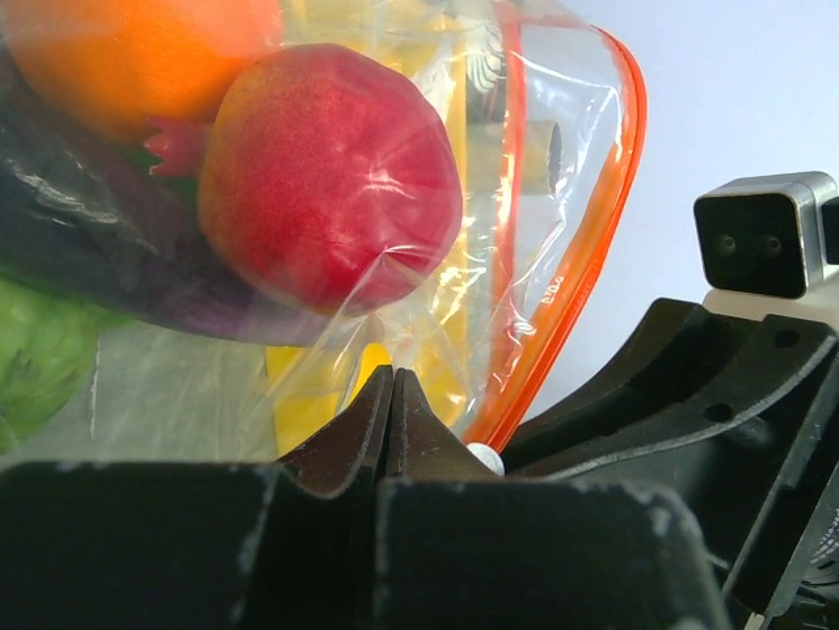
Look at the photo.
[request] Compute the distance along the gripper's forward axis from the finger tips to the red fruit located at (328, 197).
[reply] The red fruit located at (328, 197) is 30 millimetres ahead.
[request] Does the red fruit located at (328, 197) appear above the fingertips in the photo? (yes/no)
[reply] Yes.
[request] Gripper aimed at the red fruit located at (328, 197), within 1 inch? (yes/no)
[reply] No
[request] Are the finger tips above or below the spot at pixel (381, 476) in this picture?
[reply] The finger tips appear above the spot at pixel (381, 476) in the picture.
